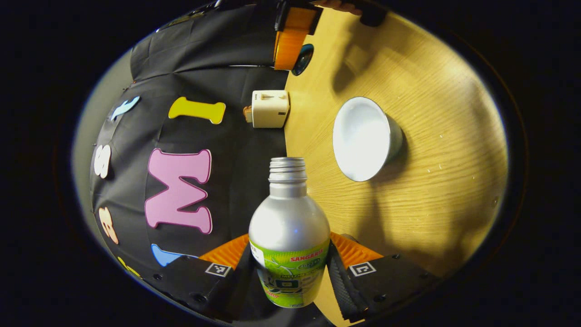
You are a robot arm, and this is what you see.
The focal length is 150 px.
Is the point at (282, 105) further back in the scene than the point at (245, 118)? Return JSON. -> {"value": false}
For my depth test, please say which of the point at (195, 234) and the point at (189, 104) is the farther object. Return JSON. -> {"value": "point at (189, 104)"}
For this image, determine the depth of the point at (237, 115). Answer in mm. Roughly is fine. Return JSON. -> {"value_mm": 665}
How far is the point at (195, 234) away from the point at (213, 229)? Answer in mm. Roughly is fine. Return JSON. -> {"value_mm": 79}
Which object, the point at (229, 249) or the point at (213, 229), has more distance to the camera? Return JSON. -> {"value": "point at (213, 229)"}
need distance the point at (237, 115) to the point at (189, 104)
Answer in mm. Roughly is fine. Return JSON. -> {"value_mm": 295}
